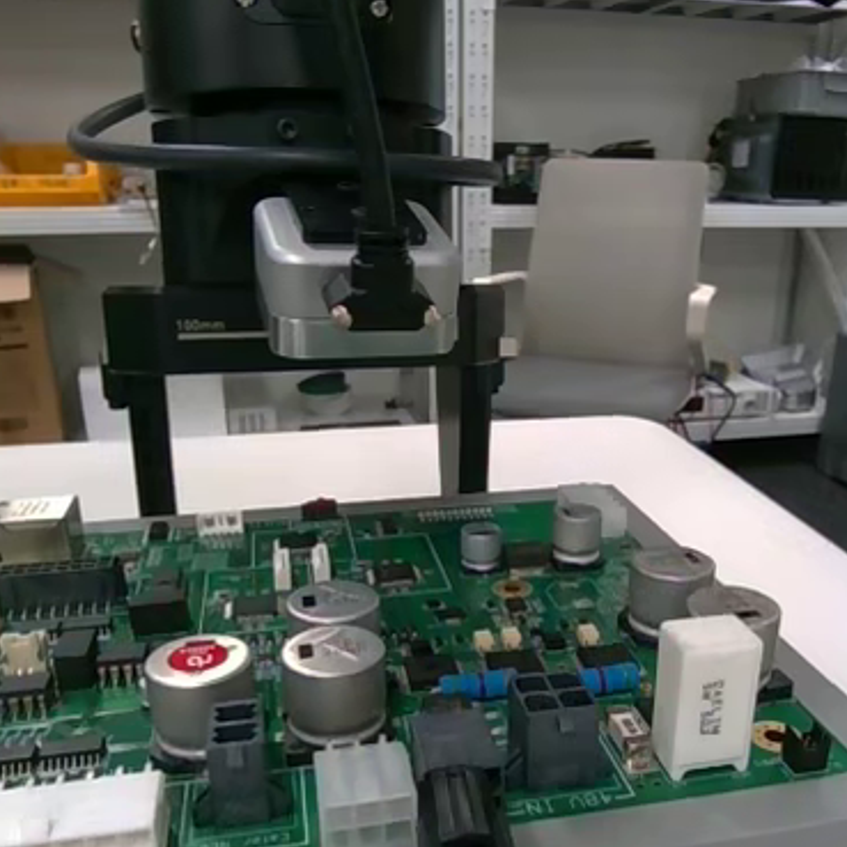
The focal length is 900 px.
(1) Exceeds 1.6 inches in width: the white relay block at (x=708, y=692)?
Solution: No.
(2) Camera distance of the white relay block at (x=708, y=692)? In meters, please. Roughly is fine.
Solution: About 0.14 meters.
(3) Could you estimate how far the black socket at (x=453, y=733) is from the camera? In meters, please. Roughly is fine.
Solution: About 0.14 meters.
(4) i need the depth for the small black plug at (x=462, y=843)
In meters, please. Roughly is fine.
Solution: About 0.12 meters.
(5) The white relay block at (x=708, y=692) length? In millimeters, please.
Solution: About 25 millimeters.
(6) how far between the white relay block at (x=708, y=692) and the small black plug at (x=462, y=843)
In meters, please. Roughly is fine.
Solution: About 0.05 meters.
